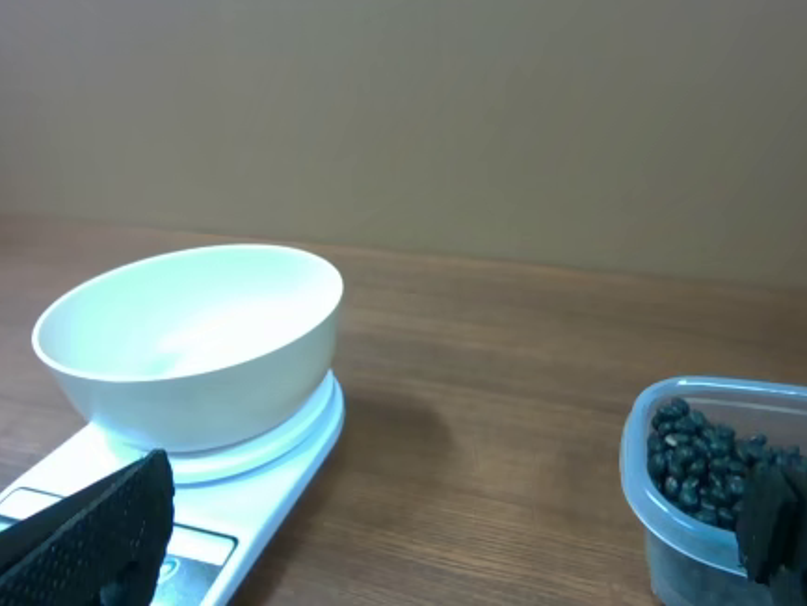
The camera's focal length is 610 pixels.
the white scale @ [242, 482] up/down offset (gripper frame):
down 0.166 m
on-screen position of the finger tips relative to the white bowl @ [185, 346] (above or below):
below
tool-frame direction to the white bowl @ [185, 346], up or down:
down
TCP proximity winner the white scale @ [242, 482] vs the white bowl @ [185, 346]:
white scale
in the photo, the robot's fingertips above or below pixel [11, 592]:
above
